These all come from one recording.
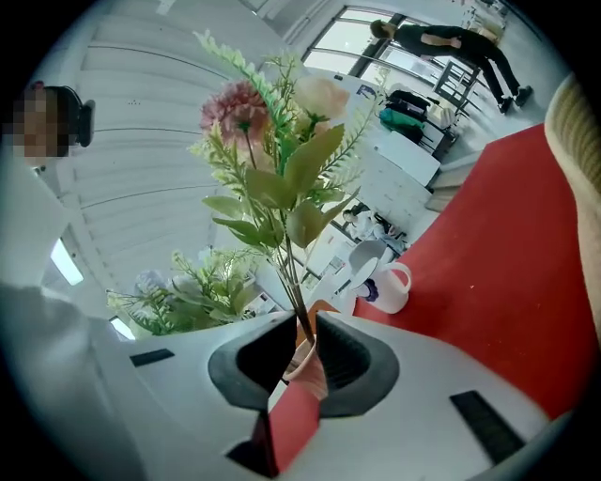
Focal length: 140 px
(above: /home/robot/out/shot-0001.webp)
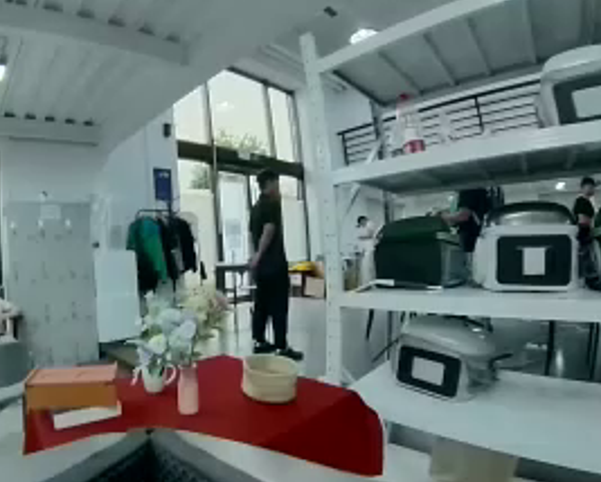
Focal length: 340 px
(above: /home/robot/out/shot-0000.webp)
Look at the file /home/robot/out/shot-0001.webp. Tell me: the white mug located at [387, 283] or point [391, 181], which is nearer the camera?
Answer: The white mug located at [387, 283]
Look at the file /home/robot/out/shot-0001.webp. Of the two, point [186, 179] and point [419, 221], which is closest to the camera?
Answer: Point [186, 179]
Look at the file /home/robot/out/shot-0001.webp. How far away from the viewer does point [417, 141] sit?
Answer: 186 cm
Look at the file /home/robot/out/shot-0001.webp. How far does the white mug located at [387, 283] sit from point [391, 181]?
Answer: 268 cm
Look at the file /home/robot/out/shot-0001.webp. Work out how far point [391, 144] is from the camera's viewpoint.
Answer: 196 cm
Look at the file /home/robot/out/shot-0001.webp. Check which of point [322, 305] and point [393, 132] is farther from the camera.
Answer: Point [393, 132]
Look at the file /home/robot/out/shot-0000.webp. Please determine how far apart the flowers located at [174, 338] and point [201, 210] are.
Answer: 471 cm
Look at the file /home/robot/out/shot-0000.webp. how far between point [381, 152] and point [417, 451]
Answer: 145 cm
